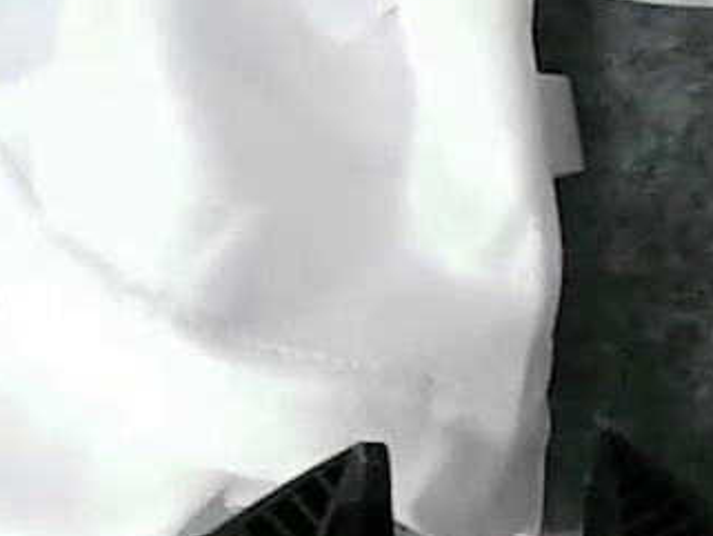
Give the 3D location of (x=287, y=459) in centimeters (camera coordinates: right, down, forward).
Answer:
(-1.1, 3.2, 16.8)

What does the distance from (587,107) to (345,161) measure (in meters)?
0.042

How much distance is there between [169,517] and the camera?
0.606ft

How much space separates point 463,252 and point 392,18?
4.5 cm

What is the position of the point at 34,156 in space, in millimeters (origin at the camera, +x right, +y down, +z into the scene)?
(-66, -23, 214)

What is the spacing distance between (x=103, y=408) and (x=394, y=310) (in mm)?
65

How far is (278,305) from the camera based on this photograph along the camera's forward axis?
17.3cm

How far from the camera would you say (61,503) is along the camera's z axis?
0.197 metres

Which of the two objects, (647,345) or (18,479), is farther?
(18,479)

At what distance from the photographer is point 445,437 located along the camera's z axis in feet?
0.505

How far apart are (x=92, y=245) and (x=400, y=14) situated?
2.96 inches

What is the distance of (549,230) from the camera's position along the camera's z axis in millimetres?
151

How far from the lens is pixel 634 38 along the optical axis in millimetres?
159

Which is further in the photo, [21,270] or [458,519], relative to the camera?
[21,270]

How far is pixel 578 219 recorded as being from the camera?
0.525 feet

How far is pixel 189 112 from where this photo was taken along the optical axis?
0.615 feet

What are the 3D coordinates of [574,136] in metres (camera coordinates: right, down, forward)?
(0.035, -0.021, 0.160)

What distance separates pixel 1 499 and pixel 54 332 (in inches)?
1.35

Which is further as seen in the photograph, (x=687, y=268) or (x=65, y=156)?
(x=65, y=156)

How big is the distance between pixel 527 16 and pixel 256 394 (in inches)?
2.97

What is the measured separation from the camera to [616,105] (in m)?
0.159
